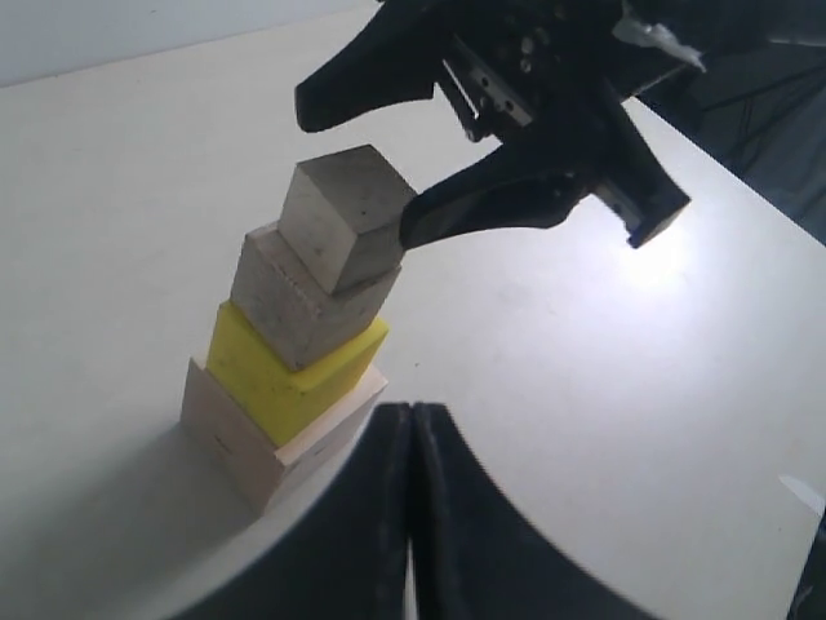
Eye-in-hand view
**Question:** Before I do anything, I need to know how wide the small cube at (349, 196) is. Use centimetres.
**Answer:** 5.4

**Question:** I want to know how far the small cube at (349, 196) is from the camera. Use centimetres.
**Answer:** 24.0

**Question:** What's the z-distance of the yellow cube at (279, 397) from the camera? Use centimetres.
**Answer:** 30.0

